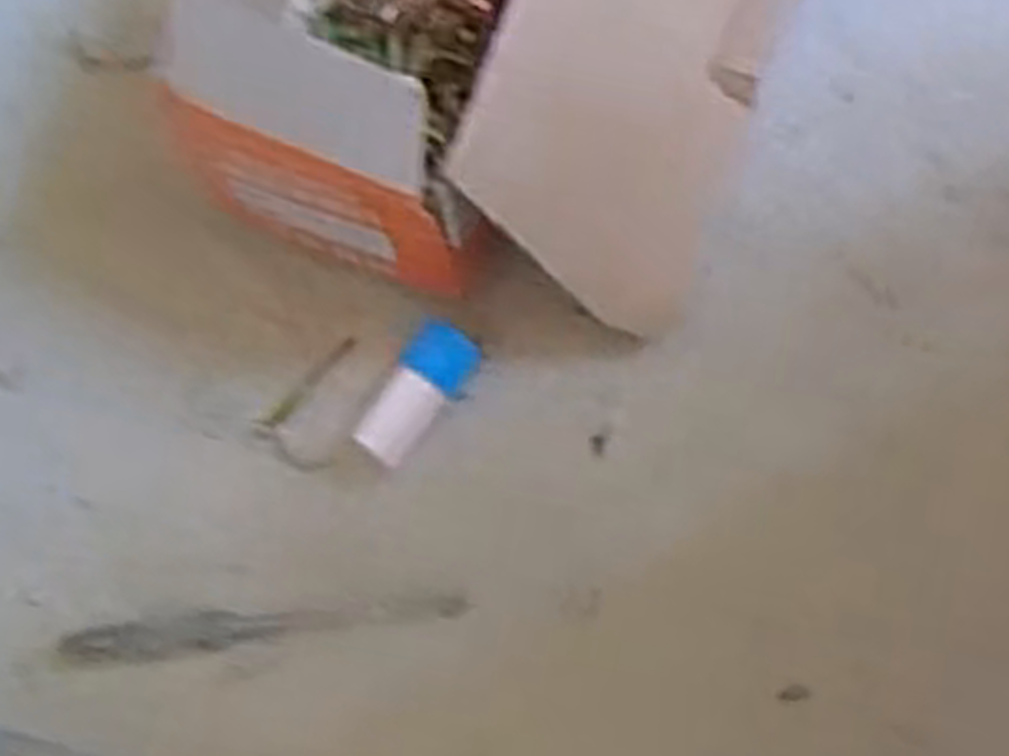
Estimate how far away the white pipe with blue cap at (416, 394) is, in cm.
51.5
